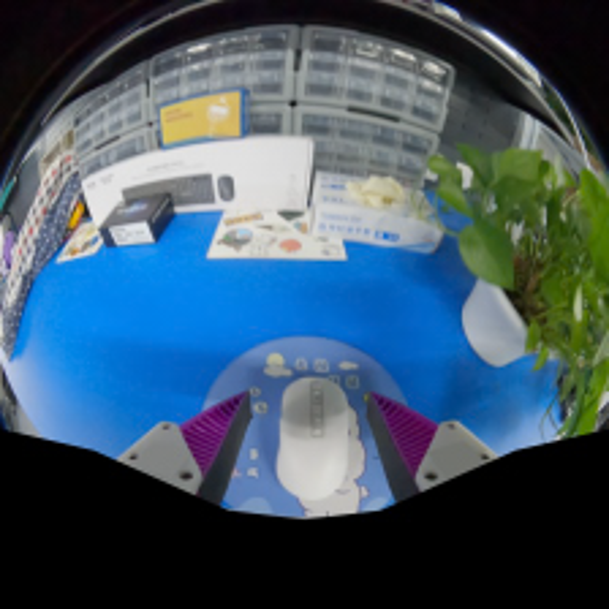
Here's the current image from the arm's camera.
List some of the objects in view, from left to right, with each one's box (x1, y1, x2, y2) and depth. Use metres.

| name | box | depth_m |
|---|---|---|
| white keyboard box | [82, 136, 313, 226] | 0.346 |
| small black box | [101, 193, 174, 247] | 0.308 |
| clear plastic drawer cabinet | [152, 103, 294, 147] | 0.314 |
| blue mouse pad | [204, 337, 405, 517] | 0.238 |
| sticker sheet | [207, 209, 348, 261] | 0.364 |
| white computer mouse | [277, 378, 348, 500] | 0.183 |
| clear plastic drawer cabinet | [294, 106, 438, 188] | 0.359 |

